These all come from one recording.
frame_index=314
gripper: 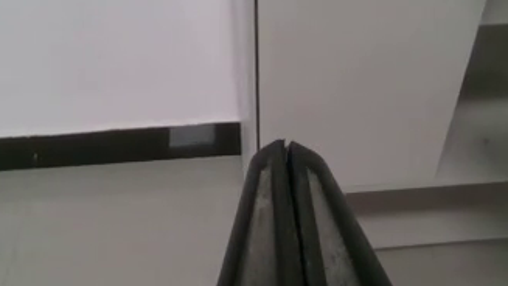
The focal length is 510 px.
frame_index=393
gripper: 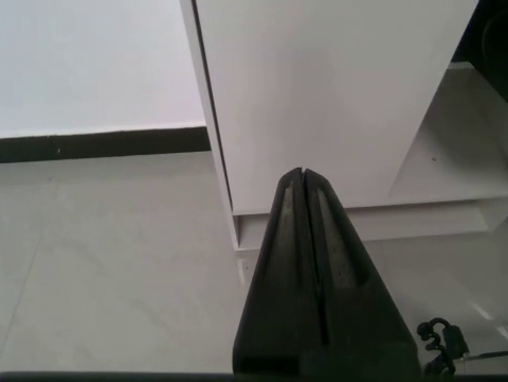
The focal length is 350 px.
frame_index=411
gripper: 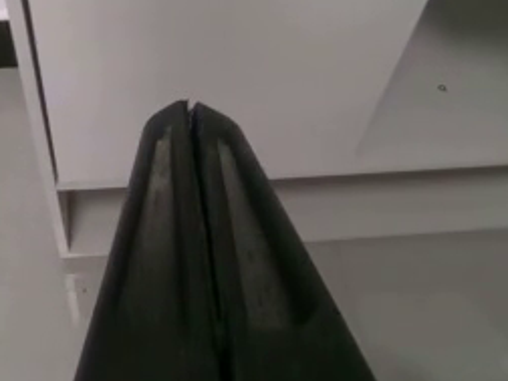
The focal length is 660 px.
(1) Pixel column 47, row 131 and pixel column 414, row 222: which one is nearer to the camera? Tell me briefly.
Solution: Going with pixel column 47, row 131.
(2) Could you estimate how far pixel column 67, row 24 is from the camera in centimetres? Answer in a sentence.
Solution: It's about 33.0 centimeters away.
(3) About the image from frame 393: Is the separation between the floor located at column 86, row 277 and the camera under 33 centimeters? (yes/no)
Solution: No
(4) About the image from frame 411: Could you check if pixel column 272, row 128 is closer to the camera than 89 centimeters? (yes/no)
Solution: Yes
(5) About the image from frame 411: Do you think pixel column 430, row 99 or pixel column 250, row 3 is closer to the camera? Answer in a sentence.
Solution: Pixel column 250, row 3 is in front.
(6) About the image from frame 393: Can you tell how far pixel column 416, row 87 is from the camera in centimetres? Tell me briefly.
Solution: Roughly 31.6 centimeters from the viewpoint.
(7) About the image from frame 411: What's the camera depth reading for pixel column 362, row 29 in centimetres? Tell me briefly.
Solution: About 37.7 centimeters.
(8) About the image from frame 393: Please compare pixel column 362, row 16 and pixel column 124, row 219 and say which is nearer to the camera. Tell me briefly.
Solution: Pixel column 362, row 16, it seems.
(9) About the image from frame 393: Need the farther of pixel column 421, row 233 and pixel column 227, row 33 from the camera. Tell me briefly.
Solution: Farther: pixel column 421, row 233
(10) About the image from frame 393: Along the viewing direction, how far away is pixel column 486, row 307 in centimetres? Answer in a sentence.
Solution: Its depth is about 50.9 centimeters.
